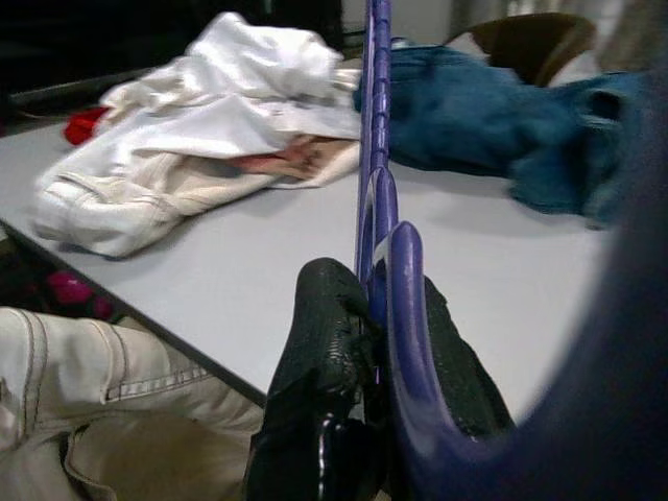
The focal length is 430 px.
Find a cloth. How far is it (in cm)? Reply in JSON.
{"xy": [252, 88], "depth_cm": 43.6}
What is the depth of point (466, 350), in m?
0.066
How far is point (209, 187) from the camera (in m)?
0.414
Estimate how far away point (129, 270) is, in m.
0.343
